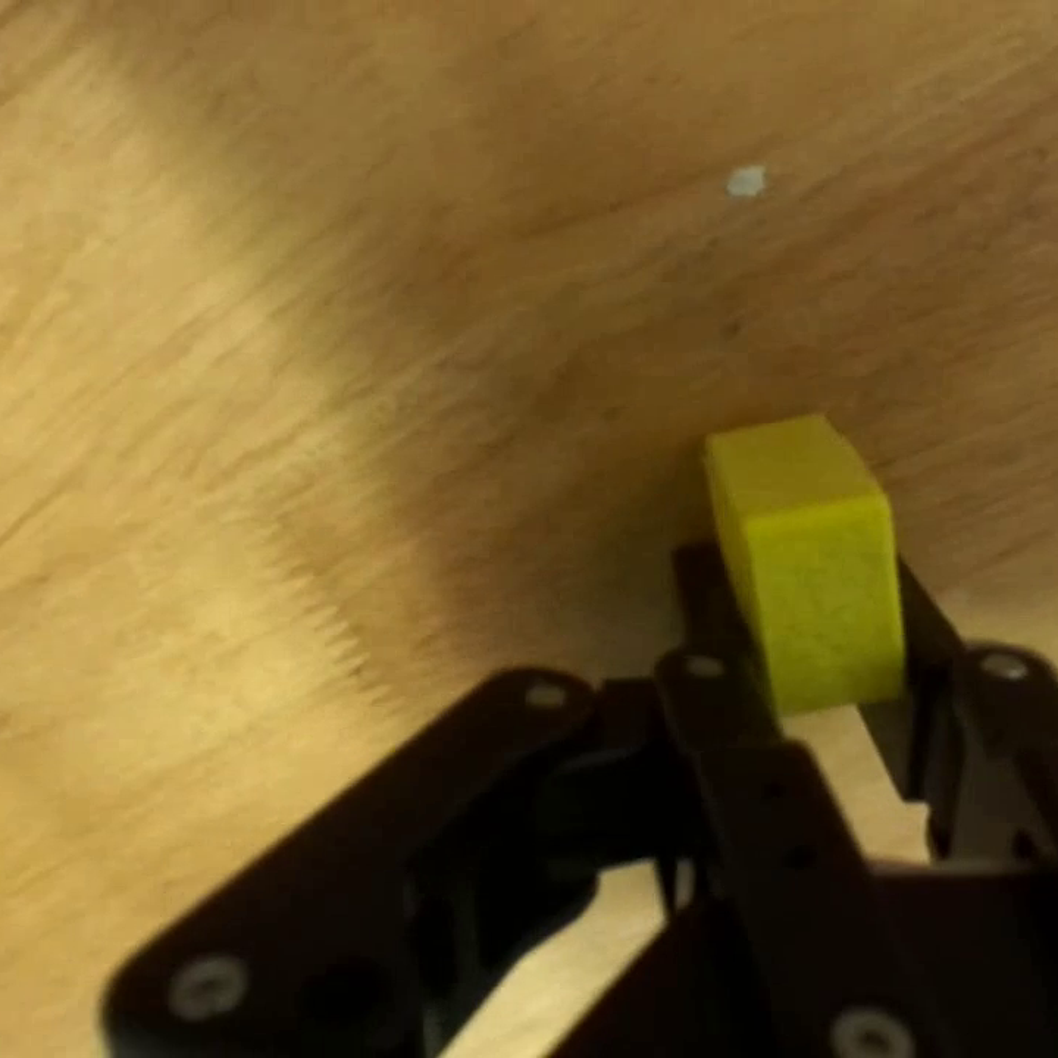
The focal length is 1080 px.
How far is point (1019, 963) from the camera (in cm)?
8.5
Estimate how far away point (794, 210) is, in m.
0.148
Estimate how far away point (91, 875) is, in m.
0.188
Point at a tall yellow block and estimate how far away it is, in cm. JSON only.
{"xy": [819, 572], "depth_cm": 13.3}
